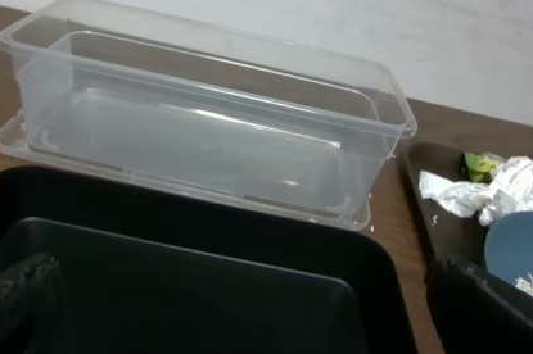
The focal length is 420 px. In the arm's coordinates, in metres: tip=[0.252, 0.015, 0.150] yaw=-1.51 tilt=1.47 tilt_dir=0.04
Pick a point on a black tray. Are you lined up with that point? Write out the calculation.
Black tray: at (203, 280)
Spot straight below the gripper: below the picture
Error right in the picture: about 0.006 m
Error up in the picture: about 0.121 m
Picture right, in the arm's axes = (cos(yaw), sin(yaw)) = (cos(-1.51), sin(-1.51)) = (0.061, -0.998)
Picture up, in the arm's axes = (-sin(yaw), cos(yaw)) = (0.998, 0.061)
Move = error right * picture right + error up * picture up = 0.006 * (0.061, -0.998) + 0.121 * (0.998, 0.061) = (0.121, 0.001) m
New position = tip + move = (0.252, 0.015) + (0.121, 0.001) = (0.373, 0.016) m
Length of the move = sqrt(0.121^2 + 0.001^2) = 0.121 m
Lined up (within 0.02 m)? 0.121 >= 0.02, so no
